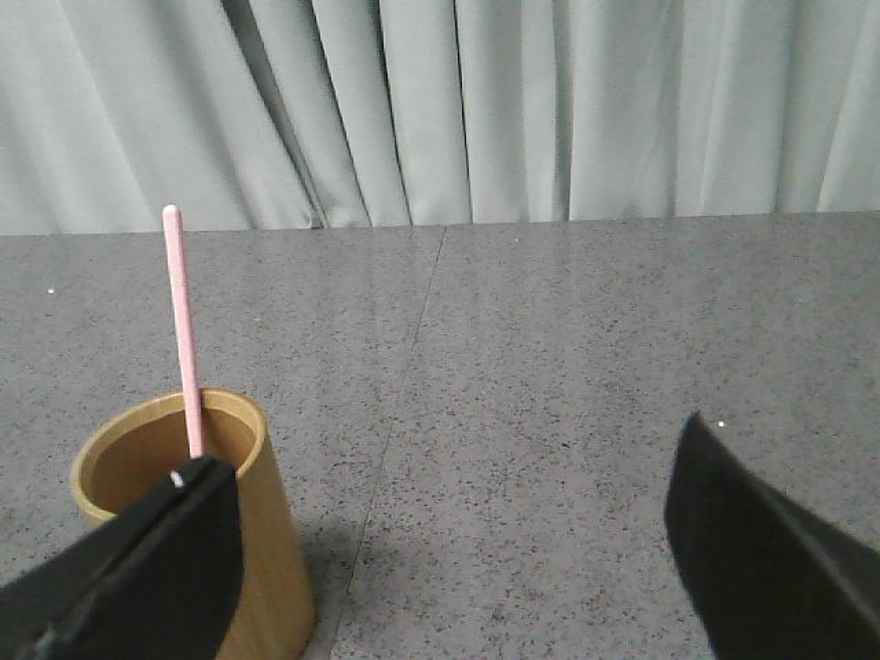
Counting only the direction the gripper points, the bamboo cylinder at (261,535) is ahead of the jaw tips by 148 mm.
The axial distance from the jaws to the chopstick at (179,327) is 196 mm.
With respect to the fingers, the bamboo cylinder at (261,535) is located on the left.
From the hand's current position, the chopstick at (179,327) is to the left.
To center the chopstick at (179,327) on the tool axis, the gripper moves 124 mm to the left and 46 mm down.
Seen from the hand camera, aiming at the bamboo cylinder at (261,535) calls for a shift down.
